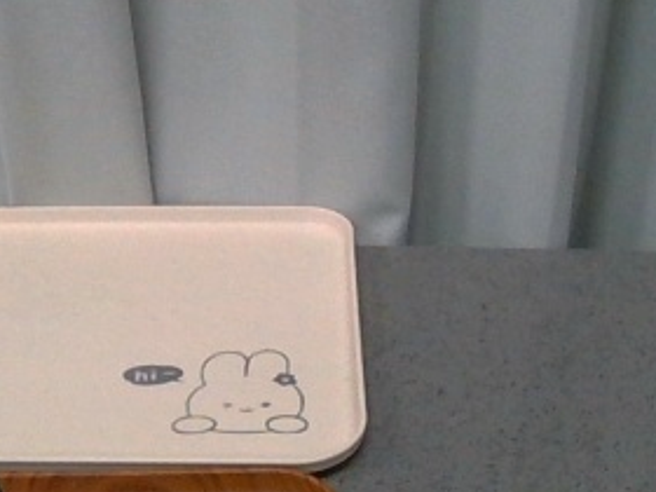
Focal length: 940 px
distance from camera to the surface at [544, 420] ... 47.8 cm
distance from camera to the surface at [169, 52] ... 60.5 cm
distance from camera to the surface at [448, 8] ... 59.3 cm
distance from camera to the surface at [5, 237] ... 63.8 cm
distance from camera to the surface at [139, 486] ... 42.1 cm
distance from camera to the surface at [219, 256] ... 61.8 cm
